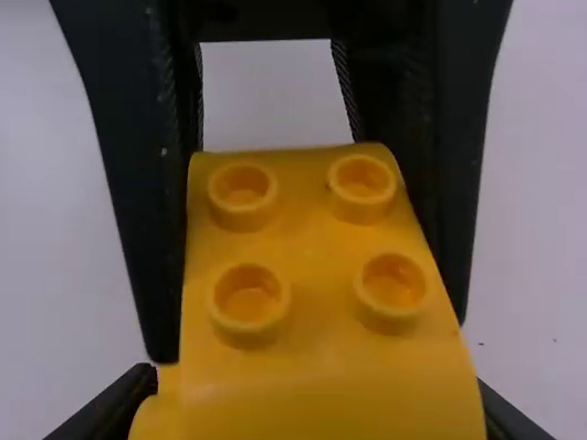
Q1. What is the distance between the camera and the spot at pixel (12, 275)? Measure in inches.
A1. 4.9 inches.

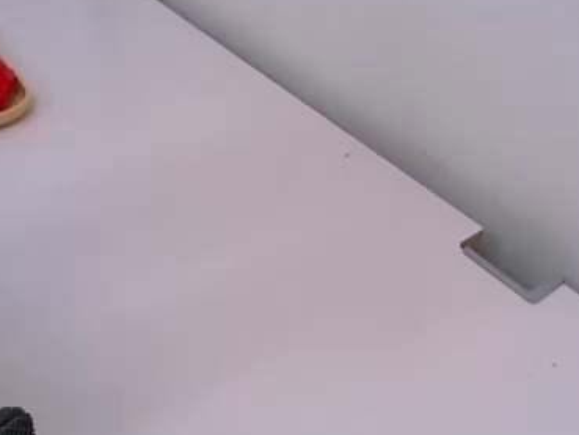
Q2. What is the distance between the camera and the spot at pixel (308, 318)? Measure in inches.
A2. 14.4 inches.

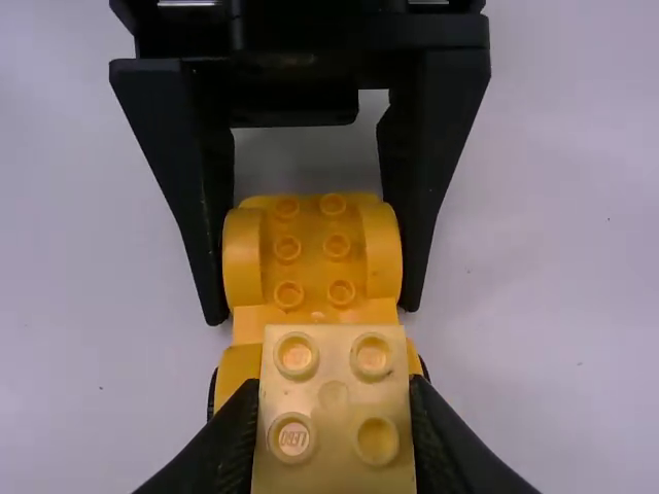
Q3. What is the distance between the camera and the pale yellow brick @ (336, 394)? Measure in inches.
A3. 3.4 inches.

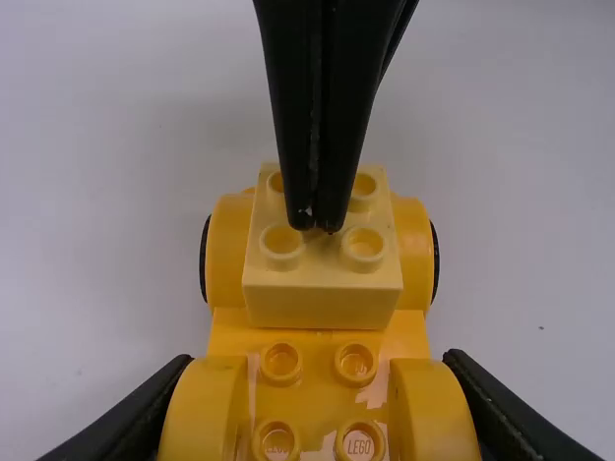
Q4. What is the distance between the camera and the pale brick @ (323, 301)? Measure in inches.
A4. 3.2 inches.

